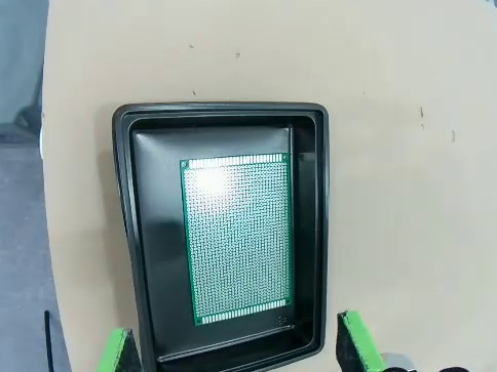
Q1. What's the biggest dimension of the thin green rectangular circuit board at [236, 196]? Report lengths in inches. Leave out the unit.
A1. 4.6

